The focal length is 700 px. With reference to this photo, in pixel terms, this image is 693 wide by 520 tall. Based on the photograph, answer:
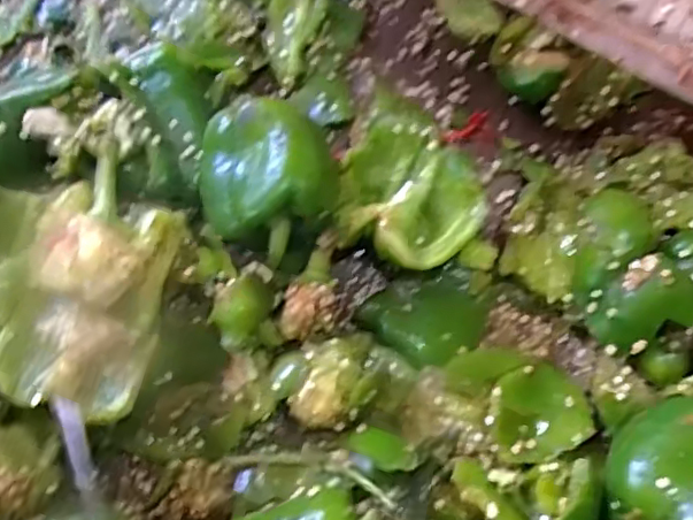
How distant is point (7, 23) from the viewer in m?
0.44

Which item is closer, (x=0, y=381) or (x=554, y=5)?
(x=0, y=381)

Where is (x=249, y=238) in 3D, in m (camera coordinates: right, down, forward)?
(-0.052, -0.011, 0.373)

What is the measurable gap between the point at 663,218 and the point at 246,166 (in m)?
0.24

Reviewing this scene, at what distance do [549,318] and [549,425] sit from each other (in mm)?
61

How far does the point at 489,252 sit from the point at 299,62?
164mm

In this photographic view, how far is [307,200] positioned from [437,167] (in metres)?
0.07

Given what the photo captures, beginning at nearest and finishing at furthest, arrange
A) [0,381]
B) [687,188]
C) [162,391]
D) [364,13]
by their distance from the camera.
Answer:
[0,381] → [162,391] → [687,188] → [364,13]

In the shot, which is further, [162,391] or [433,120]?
[433,120]

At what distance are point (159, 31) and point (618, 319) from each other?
1.050 feet

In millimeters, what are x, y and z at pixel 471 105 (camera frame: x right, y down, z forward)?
(76, -94, 430)

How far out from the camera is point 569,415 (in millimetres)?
362

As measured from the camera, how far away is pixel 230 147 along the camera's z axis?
1.188 feet

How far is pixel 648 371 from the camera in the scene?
37.8cm

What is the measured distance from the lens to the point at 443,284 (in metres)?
0.39

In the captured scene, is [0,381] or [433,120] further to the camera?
[433,120]

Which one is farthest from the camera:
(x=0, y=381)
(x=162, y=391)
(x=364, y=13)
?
(x=364, y=13)

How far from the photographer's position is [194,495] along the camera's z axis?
1.156ft

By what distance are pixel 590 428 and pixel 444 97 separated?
0.690ft

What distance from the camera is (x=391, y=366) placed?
359 mm

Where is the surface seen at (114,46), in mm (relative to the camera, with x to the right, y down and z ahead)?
(-148, -136, 438)

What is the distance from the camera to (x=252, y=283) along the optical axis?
351mm

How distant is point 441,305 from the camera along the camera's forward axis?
386 millimetres
